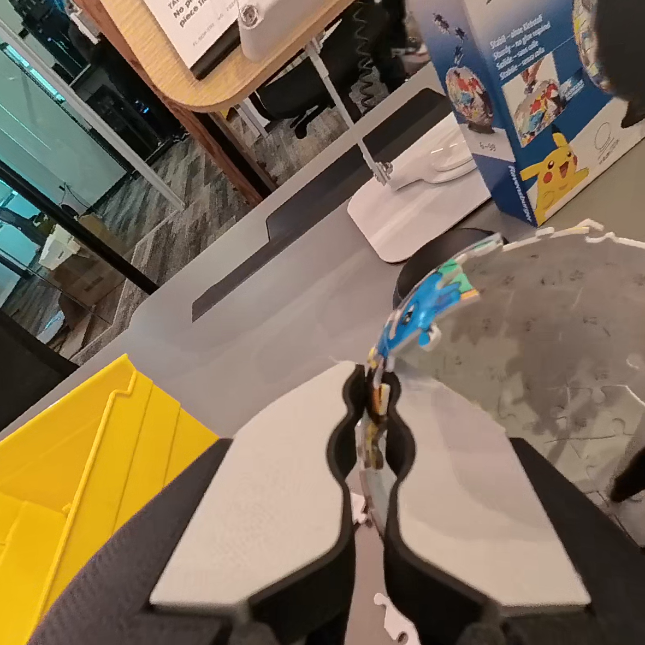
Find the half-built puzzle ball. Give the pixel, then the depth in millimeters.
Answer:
[562, 356], 178 millimeters

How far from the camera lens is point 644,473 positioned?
5.42 inches

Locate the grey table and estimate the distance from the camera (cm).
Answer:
(301, 323), 40.9 cm

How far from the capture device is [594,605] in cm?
5.2

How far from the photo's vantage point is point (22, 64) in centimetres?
551.4

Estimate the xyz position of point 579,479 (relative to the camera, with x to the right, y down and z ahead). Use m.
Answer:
(0.112, 0.067, 0.168)

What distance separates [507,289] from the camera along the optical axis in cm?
16.9

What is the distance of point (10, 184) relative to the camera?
162.8 cm

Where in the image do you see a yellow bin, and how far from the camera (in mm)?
[17, 555], 368 mm

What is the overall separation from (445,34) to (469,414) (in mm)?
232

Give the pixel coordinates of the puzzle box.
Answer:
[516, 45]

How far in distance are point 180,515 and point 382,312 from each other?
0.280m

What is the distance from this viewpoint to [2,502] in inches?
15.24

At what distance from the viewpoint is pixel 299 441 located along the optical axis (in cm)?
9.1

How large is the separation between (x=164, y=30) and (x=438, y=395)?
33.7 cm

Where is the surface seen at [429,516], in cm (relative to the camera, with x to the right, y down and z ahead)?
(1.9, 3.4, 7.0)

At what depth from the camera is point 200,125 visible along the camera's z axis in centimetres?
260.2
